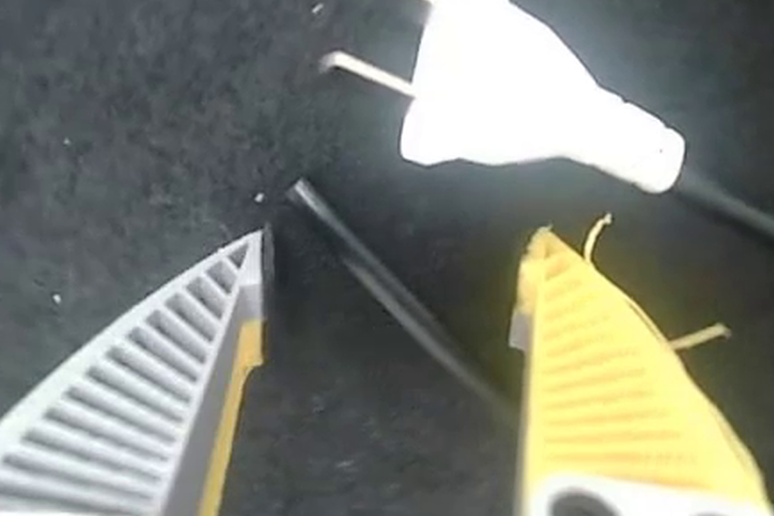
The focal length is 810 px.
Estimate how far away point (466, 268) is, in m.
0.119
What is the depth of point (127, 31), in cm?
10.9
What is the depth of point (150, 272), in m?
0.119
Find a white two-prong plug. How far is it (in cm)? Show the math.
Pixel: (518, 95)
Edge pixels: (497, 165), (516, 5)
Size in the image = sqrt((516 - 497)^2 + (165 - 5)^2) = 161 px
Actual size: about 2.2 cm
Distance = focal length * actual size / size in the image = 810 * 2.2 / 161 = 11.1 cm
